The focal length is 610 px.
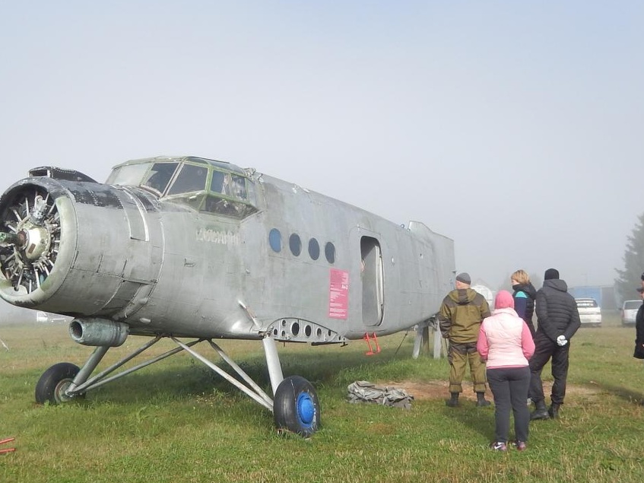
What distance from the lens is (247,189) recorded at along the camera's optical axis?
406 inches

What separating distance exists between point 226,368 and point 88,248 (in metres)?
10.1

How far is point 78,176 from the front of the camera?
8597mm

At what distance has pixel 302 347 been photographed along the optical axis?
26482mm

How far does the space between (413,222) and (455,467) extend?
11.4 meters

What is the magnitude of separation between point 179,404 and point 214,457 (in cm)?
362

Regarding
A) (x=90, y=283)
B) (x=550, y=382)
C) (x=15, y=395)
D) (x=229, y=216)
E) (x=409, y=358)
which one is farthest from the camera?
(x=409, y=358)

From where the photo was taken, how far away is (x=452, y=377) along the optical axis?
39.1 feet

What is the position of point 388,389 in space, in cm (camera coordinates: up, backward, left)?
(-291, -1218, -129)

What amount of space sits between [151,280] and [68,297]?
3.96ft

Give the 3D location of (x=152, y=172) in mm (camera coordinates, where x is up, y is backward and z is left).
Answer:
(1110, -9652, 2747)

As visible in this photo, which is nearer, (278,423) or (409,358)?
(278,423)

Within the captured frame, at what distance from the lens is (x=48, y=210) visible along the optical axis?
787 centimetres

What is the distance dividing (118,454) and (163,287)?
2329mm

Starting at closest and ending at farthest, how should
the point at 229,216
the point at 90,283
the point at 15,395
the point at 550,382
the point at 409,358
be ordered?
the point at 90,283 < the point at 229,216 < the point at 15,395 < the point at 550,382 < the point at 409,358

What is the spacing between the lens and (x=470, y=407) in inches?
470

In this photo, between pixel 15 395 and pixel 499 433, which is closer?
pixel 499 433

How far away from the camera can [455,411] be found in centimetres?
1139

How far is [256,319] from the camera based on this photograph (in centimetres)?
997

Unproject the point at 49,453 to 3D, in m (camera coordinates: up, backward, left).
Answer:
(-2.77, -7.76, 3.56)

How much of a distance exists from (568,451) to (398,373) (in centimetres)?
817

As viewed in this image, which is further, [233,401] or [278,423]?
[233,401]

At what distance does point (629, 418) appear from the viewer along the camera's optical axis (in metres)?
10.6
